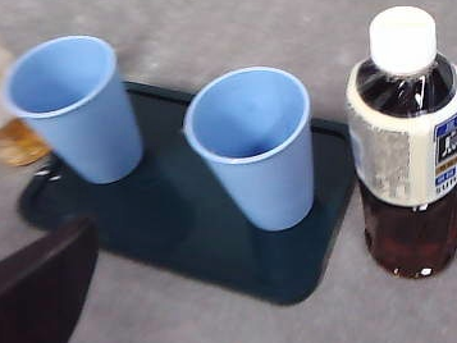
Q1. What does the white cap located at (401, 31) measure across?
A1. Looks like 3.0 centimeters.

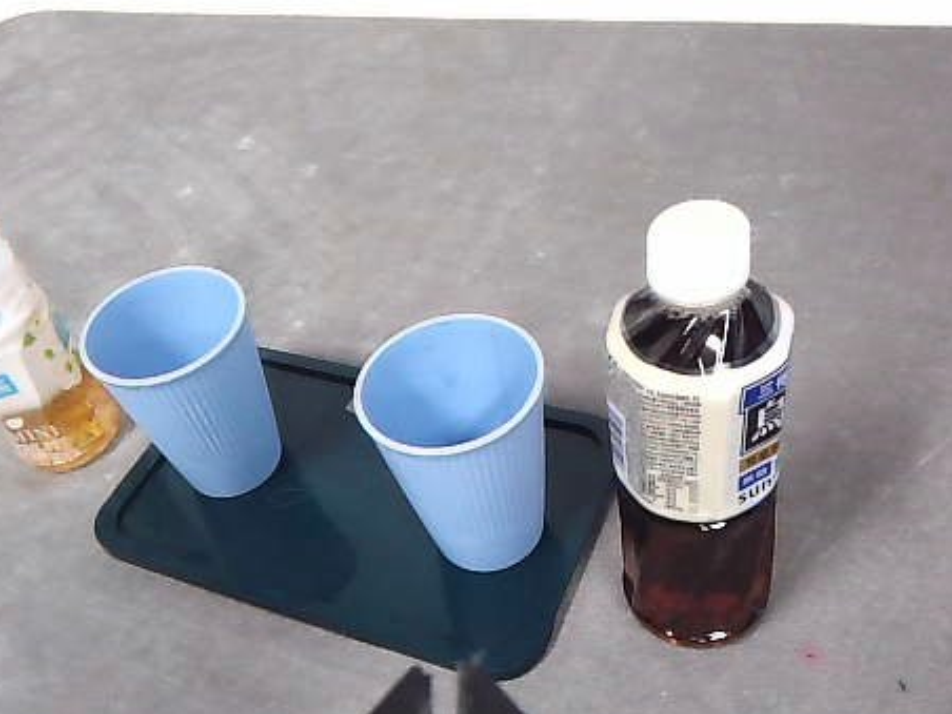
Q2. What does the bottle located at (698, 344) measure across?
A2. Looks like 5.7 centimeters.

